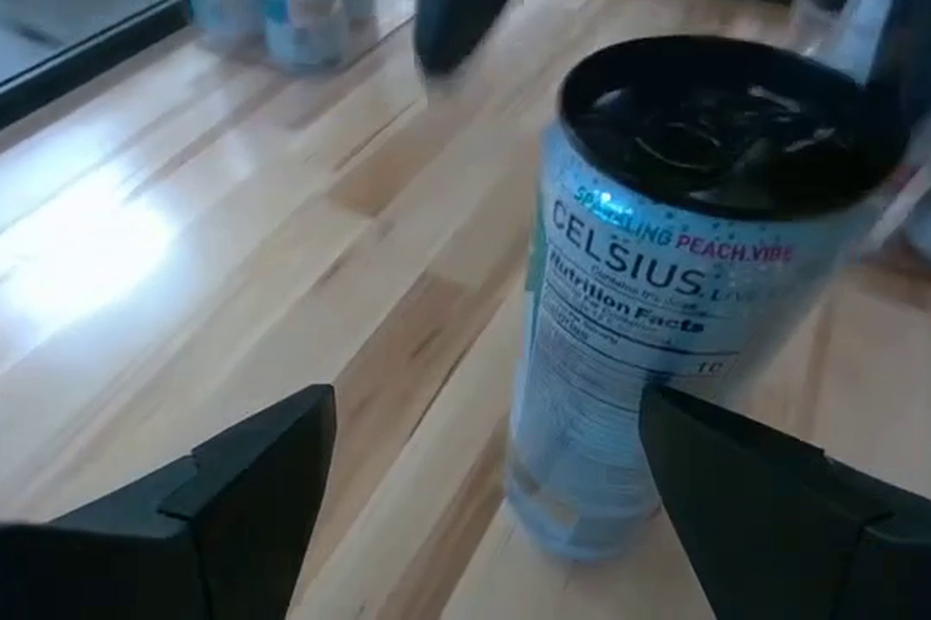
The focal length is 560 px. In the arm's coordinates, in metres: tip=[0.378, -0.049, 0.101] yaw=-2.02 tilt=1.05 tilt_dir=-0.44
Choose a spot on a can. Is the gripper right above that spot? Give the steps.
Can: pixel (649, 293)
Spot straight below the gripper: (484, 574)
Offset right in the image ≈ 0.026 m
Offset up in the image ≈ 0.009 m
Image right, in the arm's axes = (cos(yaw), sin(yaw)) = (cos(-2.02), sin(-2.02)) = (-0.434, -0.901)
Image up, in the arm's axes = (-sin(yaw), cos(yaw)) = (0.901, -0.434)
Move = offset right × image right + offset up × image up = 0.026 × (-0.434, -0.901) + 0.009 × (0.901, -0.434) = (-0.003, -0.027) m
New position = tip + move = (0.378, -0.049) + (-0.003, -0.027) = (0.375, -0.076) m
Distance to move = √((-0.003)² + (-0.027)²) = 0.027 m
Lined up (within 0.02 m)? 0.027 ≥ 0.02, so no
